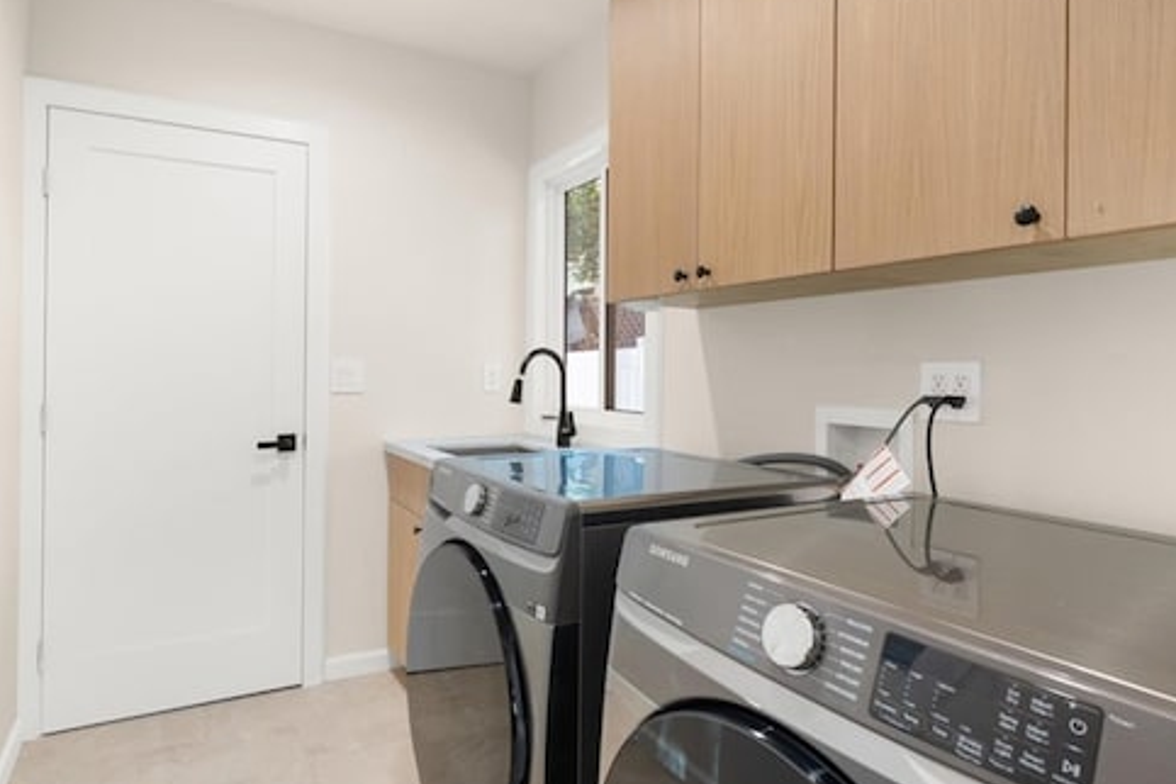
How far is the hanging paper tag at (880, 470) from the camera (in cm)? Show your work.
Endpoints: (842, 488), (910, 488)
Physical span ≈ 12.8 cm
Apparent span = 910 - 842 = 68 px
Focal length ≈ 700 px
Distance = focal length · physical span / apparent span = 700 · 12.8 / 68 = 131.8 cm
